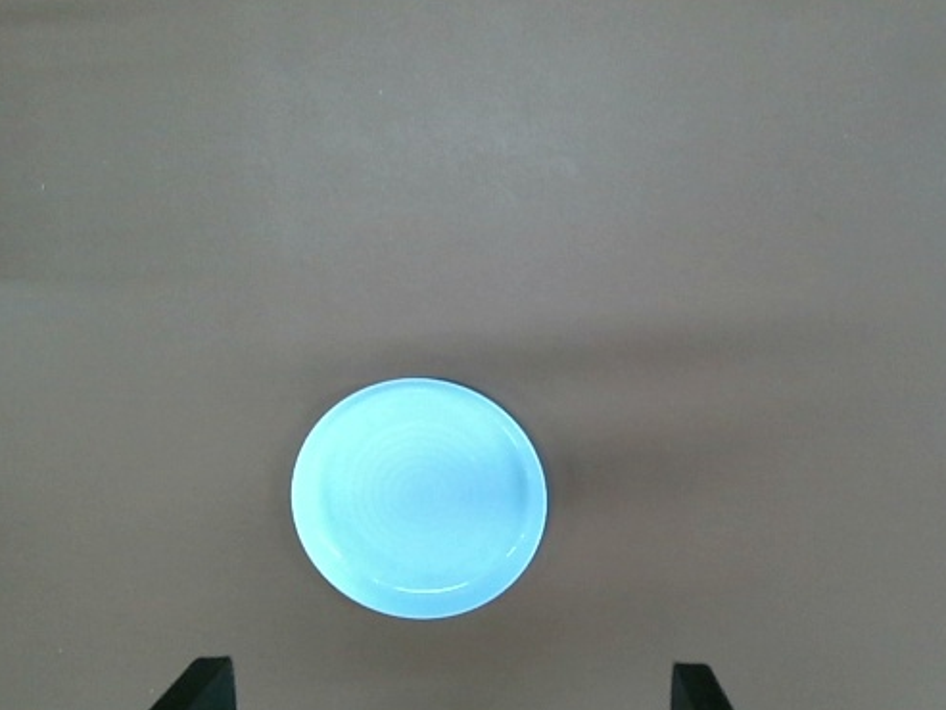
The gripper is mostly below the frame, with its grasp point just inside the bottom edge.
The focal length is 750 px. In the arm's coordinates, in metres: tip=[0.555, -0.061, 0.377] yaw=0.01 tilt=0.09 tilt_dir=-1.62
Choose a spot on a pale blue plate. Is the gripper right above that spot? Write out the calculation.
Pale blue plate: pixel (417, 480)
Going straight down, the gripper lands at: (491, 386)
Gap right in the image ≈ -0.056 m
Gap up in the image ≈ -0.069 m
Image right, in the arm's axes = (cos(yaw), sin(yaw)) = (cos(0.01), sin(0.01)) = (1.000, 0.010)
Image up, in the arm's axes = (-sin(yaw), cos(yaw)) = (-0.010, 1.000)
Move = gap right × image right + gap up × image up = -0.056 × (1.000, 0.010) + (-0.069) × (-0.010, 1.000) = (-0.055, -0.070) m
Target = tip + move = (0.555, -0.061) + (-0.055, -0.070) = (0.500, -0.131) m
Length of the move = √((-0.055)² + (-0.070)²) = 0.089 m
Lined up (within 0.02 m)? 0.089 ≥ 0.02, so no
